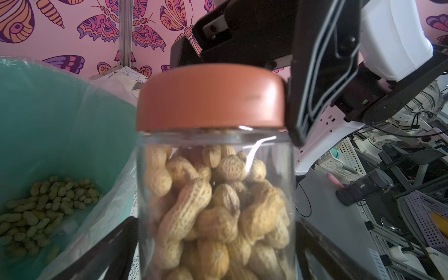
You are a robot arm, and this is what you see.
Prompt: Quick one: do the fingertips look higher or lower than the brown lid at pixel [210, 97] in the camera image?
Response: The fingertips are lower in the camera image.

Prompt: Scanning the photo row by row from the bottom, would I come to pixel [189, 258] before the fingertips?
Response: Yes.

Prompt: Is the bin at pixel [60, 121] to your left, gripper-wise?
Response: Yes

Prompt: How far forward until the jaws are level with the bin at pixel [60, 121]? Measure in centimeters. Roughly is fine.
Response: About 17 cm.

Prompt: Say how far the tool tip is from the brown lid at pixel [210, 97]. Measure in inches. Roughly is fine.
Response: 3 in away.

